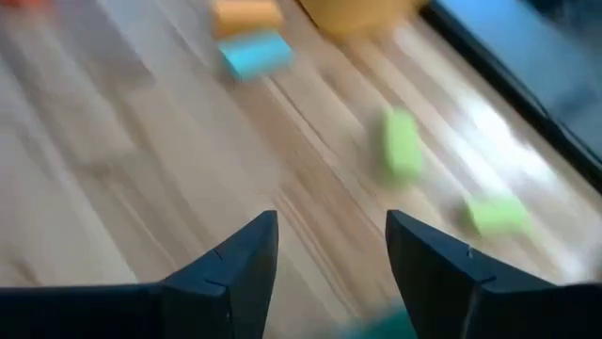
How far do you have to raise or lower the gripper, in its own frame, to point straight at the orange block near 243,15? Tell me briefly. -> You'd move 9 centimetres up.
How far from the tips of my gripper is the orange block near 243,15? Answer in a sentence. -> Measured from the fingertips, the orange block near 243,15 is 24 centimetres away.
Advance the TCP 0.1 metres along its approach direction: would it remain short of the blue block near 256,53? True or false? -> true
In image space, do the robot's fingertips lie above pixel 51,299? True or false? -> True.
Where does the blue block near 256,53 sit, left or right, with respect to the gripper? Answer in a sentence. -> Relative to the end effector, the blue block near 256,53 falls on the left.
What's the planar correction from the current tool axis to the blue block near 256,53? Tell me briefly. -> Move 6 centimetres left and 6 centimetres up.
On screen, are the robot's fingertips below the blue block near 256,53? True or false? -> True.
